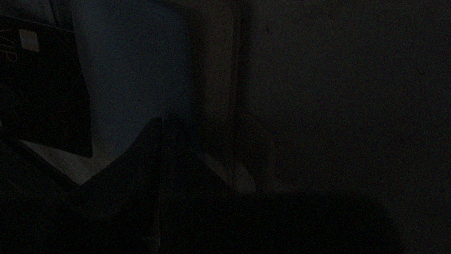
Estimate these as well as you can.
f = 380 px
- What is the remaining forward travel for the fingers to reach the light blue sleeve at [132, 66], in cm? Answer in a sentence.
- The light blue sleeve at [132, 66] lies ahead of the gripper tips, along the gripper axis, by 1.5 cm.
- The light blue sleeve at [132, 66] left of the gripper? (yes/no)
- yes
